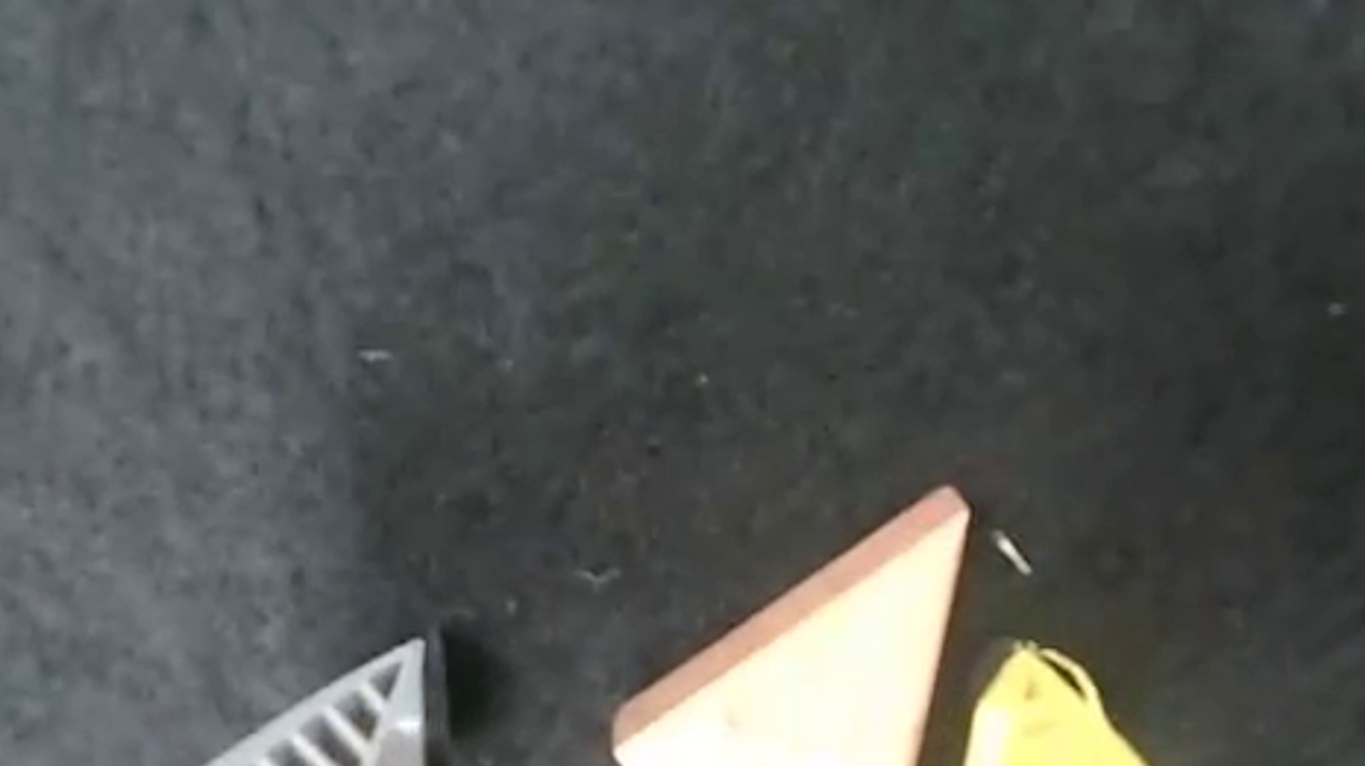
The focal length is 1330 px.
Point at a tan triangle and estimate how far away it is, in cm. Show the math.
Position in the image: (770, 746)
Edges: (636, 696), (914, 756)
Apparent span = √((914 − 636)² + (756 − 696)²) = 284 px
Physical span ≈ 2.4 cm
Depth = focal length × physical span ÷ apparent span = 1330 × 2.4 ÷ 284 = 11.2 cm
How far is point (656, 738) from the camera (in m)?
0.114
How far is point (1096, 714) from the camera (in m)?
0.110
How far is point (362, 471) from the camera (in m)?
0.111
